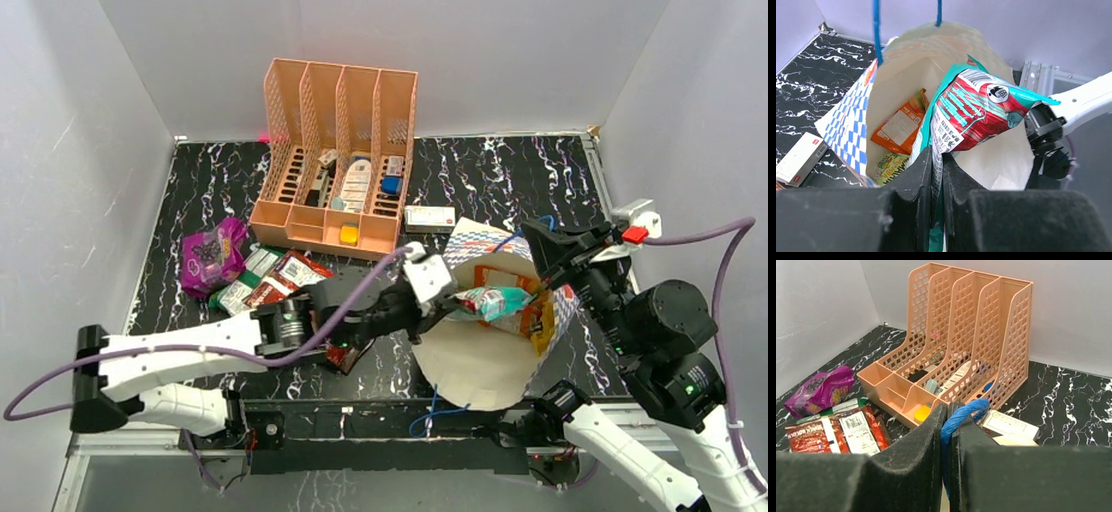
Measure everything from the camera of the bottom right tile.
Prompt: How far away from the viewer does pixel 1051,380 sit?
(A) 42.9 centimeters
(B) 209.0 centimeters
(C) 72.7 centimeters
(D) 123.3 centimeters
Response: C

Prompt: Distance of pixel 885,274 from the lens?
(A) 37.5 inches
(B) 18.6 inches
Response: A

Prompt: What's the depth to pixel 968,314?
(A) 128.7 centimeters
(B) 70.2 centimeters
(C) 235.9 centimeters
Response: B

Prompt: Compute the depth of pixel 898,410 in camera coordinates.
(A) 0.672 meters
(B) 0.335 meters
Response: A

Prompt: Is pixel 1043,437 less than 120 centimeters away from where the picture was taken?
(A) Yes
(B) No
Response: A

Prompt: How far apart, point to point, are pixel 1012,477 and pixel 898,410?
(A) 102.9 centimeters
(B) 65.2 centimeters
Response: B

